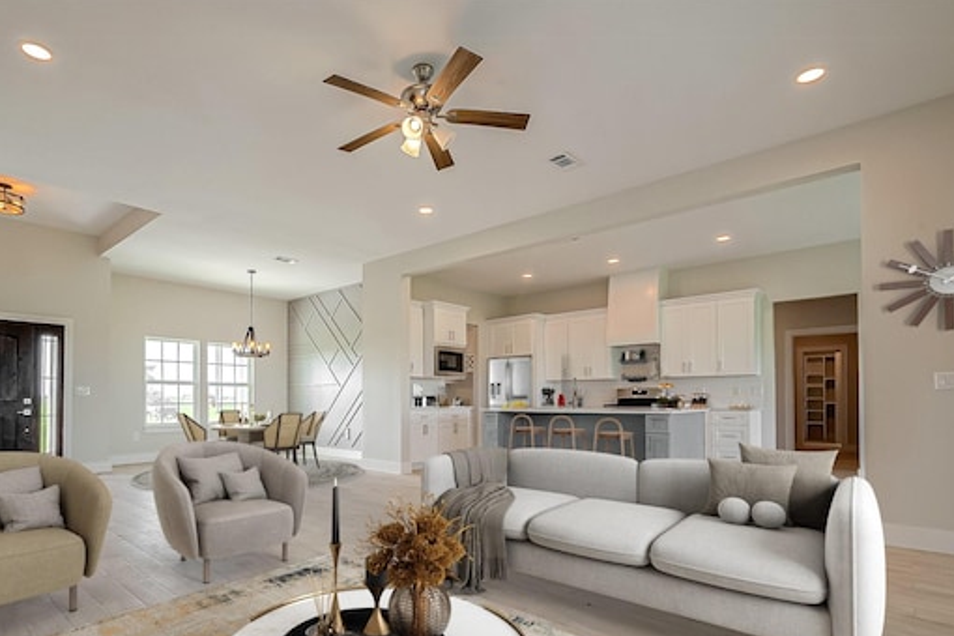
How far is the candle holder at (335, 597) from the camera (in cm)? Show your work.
Opposite edges: (333, 544), (337, 634)
Real size ≈ 27.6 cm
Apparent size = sqrt((337 - 333)^2 + (634 - 544)^2) = 90 px
Focal length ≈ 500 px
Distance = focal length * real size / apparent size = 500 * 27.6 / 90 = 153.3 cm
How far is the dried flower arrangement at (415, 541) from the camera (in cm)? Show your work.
Opposite edges: (367, 547), (465, 547)
Real size ≈ 29.6 cm
Apparent size = 465 - 367 = 98 px
Distance = focal length * real size / apparent size = 500 * 29.6 / 98 = 151.0 cm
